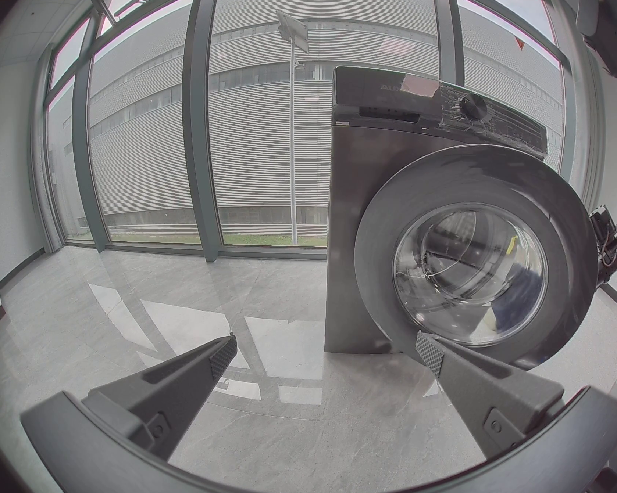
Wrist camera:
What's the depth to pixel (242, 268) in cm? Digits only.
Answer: 119.2
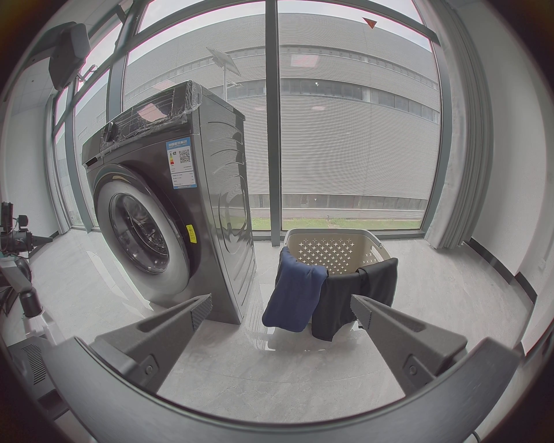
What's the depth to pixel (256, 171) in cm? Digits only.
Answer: 102.5
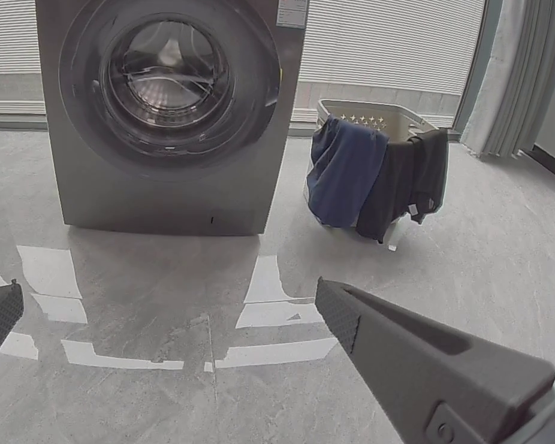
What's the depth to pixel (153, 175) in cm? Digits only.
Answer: 72.4
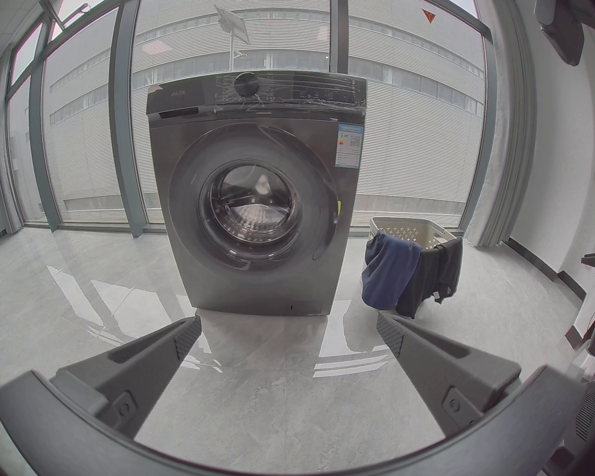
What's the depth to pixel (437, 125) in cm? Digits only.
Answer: 110.3
